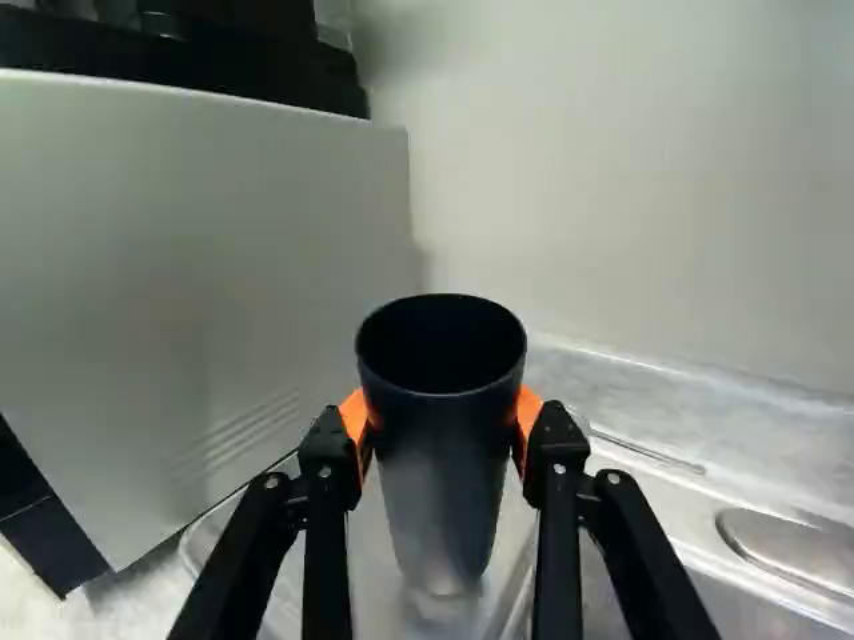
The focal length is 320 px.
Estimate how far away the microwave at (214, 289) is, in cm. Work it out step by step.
True size ≈ 30.2 cm
Endpoints: (214, 95), (214, 504)
Size in the image = 504 - 95 = 409 px
Depth = focal length · true size / size in the image = 320 · 30.2 / 409 = 23.6 cm
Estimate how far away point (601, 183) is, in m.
0.32
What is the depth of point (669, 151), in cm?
28.3
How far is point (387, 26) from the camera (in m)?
0.38
